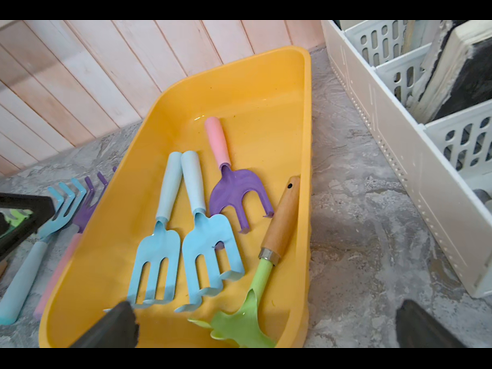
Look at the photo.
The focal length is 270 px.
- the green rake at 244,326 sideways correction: Left 2 cm
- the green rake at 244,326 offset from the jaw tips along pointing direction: 9 cm
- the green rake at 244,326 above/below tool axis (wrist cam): Down 13 cm
